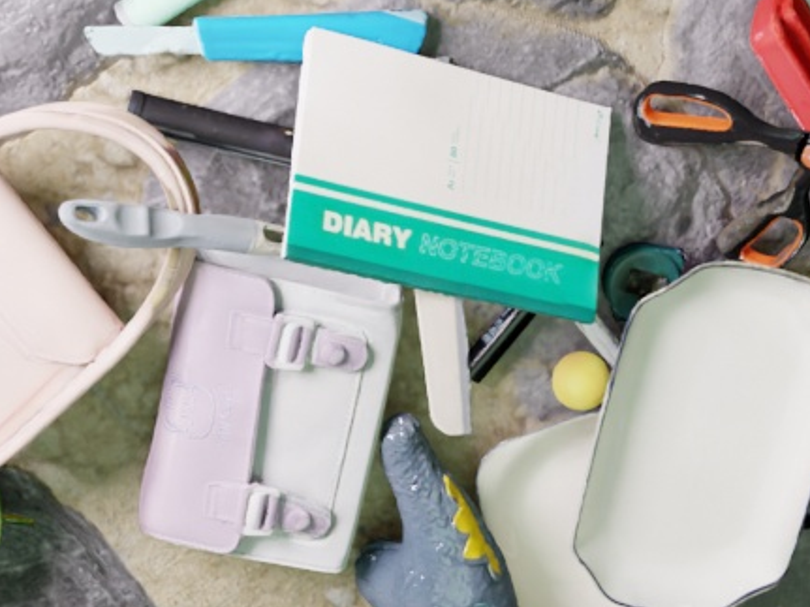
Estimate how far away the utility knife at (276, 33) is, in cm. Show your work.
Opposite edges: (88, 44), (428, 33)
Real span parallel to the image plane ≈ 20.9 cm
Span in the image = √((428 − 88)² + (44 − 33)²) = 340 px
Focal length ≈ 1720 px
Distance from the camera = focal length × real span ÷ span in the image = 1720 × 20.9 ÷ 340 = 105.7 cm
